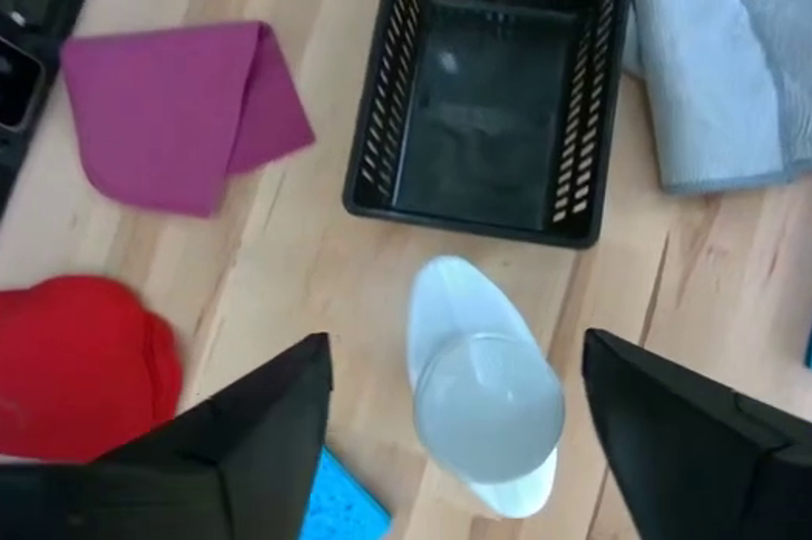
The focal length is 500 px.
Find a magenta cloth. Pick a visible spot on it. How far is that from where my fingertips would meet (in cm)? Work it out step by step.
Where the fingertips would meet: pixel (467, 360), depth ≈ 10.9 cm
Magenta cloth: pixel (186, 102), depth ≈ 27.9 cm
Ahead = object depth - fingertip depth = 27.9 - 10.9 = 17.0 cm
Right of the fingertips ≈ -14.0 cm
Down from the fingertips ≈ -11.4 cm
Distance = √(ahead² + right² + down²) = √(17.0² + (-14.0)² + (-11.4)²) = 24.8 cm
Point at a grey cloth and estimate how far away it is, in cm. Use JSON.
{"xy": [741, 62], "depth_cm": 25.0}
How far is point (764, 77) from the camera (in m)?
0.251
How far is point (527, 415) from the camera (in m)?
0.087
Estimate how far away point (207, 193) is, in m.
0.279
